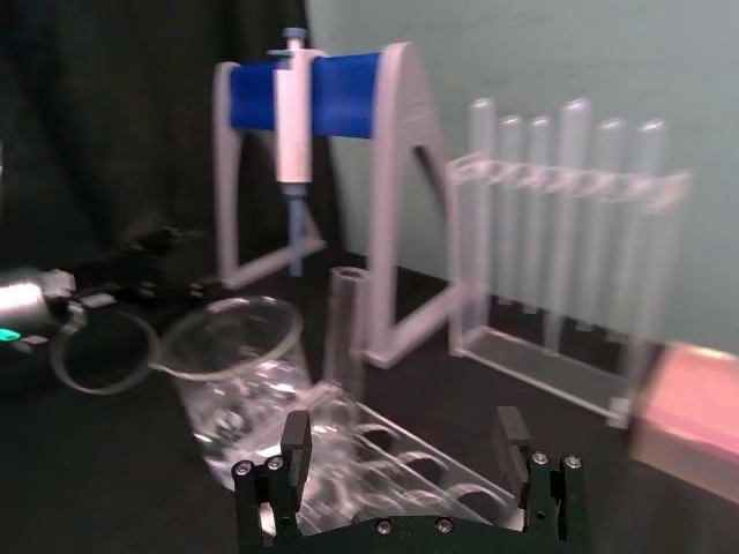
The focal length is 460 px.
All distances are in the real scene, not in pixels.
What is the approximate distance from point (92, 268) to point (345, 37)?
0.68m

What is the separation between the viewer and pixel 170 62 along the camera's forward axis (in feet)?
2.58

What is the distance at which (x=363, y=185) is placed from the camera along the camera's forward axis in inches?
39.98

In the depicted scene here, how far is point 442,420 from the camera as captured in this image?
37.5cm

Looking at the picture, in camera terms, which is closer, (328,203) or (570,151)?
(570,151)

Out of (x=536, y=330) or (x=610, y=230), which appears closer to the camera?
(x=536, y=330)

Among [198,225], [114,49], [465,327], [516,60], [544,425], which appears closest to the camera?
[544,425]

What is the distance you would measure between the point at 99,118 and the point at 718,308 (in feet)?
3.28

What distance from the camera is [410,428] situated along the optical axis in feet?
1.22

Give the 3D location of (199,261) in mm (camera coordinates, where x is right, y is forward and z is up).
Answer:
(-270, 722, 26)

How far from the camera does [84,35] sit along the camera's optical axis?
701 millimetres

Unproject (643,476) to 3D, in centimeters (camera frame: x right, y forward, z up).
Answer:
(18.7, 30.6, -13.5)

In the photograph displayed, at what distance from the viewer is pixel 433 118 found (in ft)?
1.30

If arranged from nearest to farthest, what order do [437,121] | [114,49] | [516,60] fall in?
[437,121] → [516,60] → [114,49]

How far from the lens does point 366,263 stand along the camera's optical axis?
2.138ft

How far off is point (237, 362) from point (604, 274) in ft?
2.06

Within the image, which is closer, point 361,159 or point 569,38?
point 569,38

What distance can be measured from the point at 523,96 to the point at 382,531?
71.7cm

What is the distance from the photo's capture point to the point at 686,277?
65.0 centimetres

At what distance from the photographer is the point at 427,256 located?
1001 mm

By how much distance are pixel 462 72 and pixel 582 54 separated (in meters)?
0.19

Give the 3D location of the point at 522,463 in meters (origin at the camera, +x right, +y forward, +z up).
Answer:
(0.049, 0.144, -0.059)

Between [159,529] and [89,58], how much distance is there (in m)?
0.72
